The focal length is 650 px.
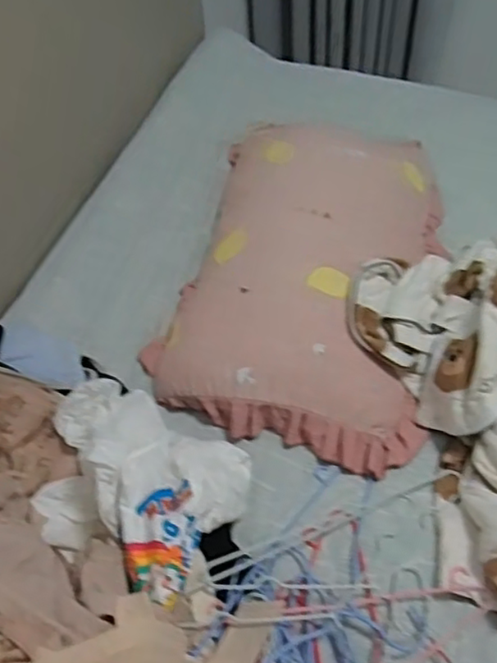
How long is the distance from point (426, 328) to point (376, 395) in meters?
0.138

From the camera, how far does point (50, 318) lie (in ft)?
3.798

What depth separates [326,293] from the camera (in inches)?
39.89

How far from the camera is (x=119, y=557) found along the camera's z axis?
738 millimetres

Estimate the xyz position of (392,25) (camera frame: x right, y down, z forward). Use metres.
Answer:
(0.454, -0.912, 2.188)

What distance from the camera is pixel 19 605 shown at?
2.250 feet

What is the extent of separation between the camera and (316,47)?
2335 millimetres

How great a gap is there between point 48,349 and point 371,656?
2.141 ft

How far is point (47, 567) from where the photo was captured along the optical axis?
2.379 ft

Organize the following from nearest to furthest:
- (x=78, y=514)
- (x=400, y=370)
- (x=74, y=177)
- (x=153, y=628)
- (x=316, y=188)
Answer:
(x=153, y=628)
(x=78, y=514)
(x=400, y=370)
(x=316, y=188)
(x=74, y=177)

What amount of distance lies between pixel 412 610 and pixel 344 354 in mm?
385

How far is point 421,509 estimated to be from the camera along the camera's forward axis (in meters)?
0.886

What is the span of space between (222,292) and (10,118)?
705 mm

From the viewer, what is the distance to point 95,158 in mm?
1715

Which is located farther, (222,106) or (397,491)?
(222,106)

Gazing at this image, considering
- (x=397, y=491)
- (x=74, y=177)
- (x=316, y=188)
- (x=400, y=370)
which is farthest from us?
(x=74, y=177)

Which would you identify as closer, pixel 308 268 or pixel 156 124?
pixel 308 268

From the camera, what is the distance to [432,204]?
1.256 m

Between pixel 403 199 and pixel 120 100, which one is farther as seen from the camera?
pixel 120 100

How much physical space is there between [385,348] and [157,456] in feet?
1.260

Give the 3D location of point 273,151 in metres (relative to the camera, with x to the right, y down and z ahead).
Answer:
(0.052, -0.318, 1.284)

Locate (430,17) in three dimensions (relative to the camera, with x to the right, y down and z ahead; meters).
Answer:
(0.553, -0.905, 2.108)

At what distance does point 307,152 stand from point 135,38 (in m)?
0.671
